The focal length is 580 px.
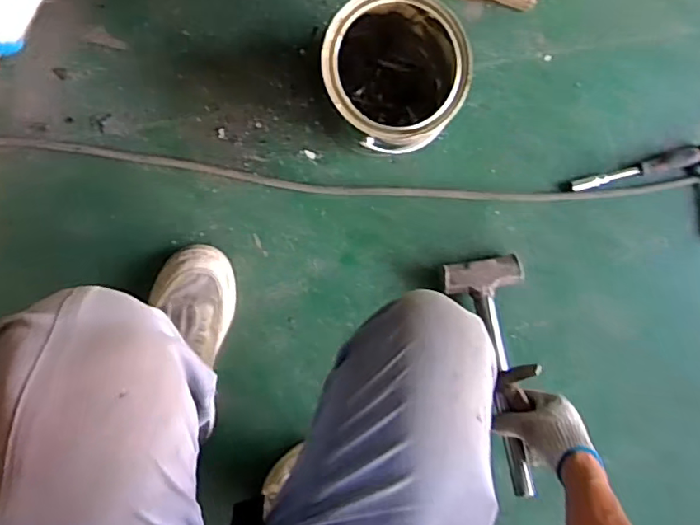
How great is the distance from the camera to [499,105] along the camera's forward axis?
790 mm

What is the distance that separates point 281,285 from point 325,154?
0.610ft

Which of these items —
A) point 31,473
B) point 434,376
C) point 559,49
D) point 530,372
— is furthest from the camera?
point 559,49

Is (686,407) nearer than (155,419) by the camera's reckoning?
No

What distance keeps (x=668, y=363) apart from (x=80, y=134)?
89.3 cm

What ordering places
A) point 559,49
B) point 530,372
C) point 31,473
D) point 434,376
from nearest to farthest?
point 31,473 < point 434,376 < point 530,372 < point 559,49

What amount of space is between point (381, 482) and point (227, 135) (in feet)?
1.602

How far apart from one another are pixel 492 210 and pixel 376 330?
1.120 feet

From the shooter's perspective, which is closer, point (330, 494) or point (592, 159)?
point (330, 494)

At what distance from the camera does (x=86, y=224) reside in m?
0.757

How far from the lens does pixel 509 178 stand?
79.4 cm

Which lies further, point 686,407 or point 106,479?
point 686,407

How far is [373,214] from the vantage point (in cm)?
78.3

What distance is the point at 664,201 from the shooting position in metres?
0.812

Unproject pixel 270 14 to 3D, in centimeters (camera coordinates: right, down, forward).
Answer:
(-10.4, -32.6, 76.7)

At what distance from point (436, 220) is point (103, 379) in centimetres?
55.2

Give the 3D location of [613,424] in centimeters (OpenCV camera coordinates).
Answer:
(40.4, 24.8, 87.7)

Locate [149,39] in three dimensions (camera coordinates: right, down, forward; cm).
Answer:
(-25.9, -28.9, 75.8)

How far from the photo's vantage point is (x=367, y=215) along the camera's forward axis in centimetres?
78.4

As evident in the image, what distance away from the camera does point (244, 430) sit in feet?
2.592

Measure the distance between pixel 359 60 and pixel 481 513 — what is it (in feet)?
1.801

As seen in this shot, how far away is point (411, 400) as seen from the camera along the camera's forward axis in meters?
0.495

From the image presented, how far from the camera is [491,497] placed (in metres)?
0.521
